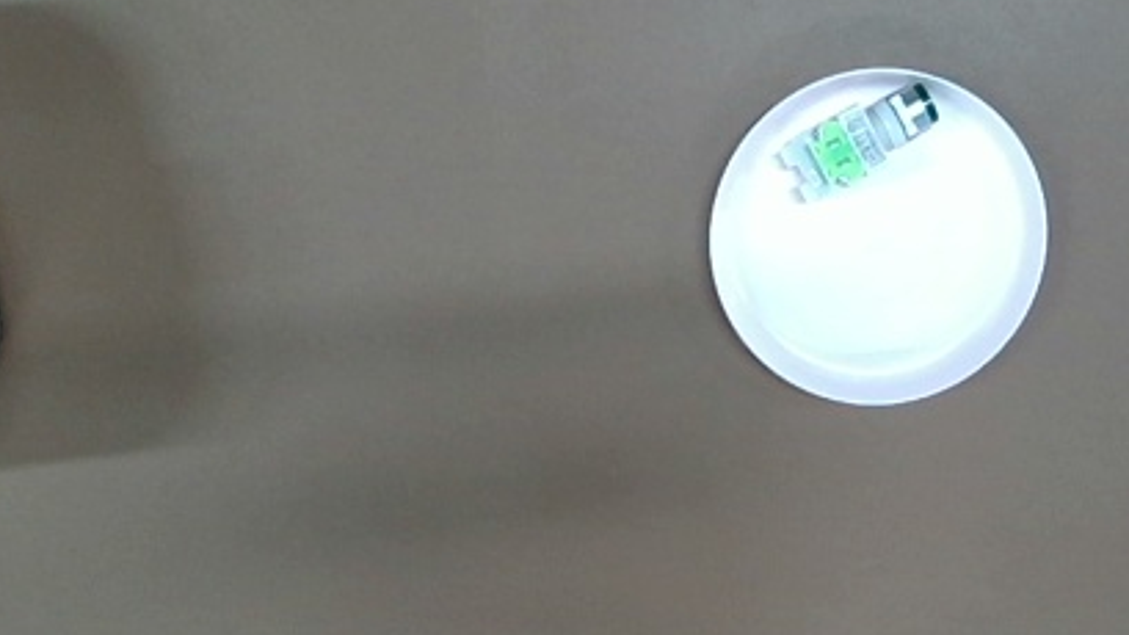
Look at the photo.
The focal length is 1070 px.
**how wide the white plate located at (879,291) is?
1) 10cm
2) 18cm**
2

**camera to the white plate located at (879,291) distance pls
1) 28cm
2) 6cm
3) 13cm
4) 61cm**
4

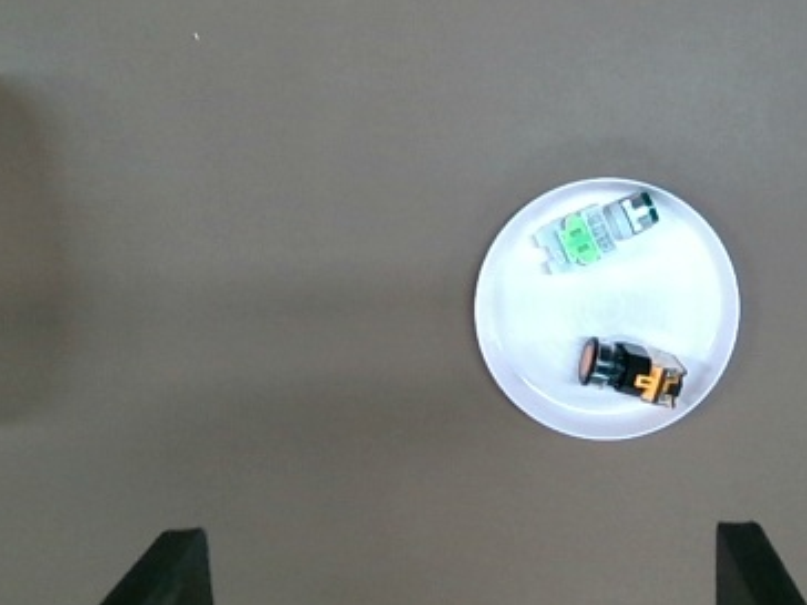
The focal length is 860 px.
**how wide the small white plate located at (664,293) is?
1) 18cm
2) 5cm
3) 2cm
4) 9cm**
1

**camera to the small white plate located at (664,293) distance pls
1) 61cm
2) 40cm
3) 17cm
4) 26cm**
1

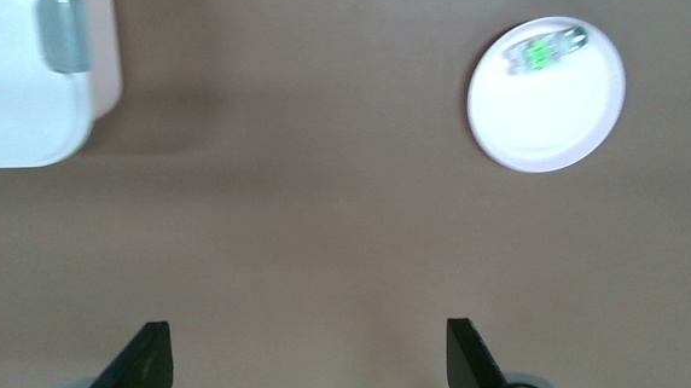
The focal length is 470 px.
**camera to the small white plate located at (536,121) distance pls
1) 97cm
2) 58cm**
2

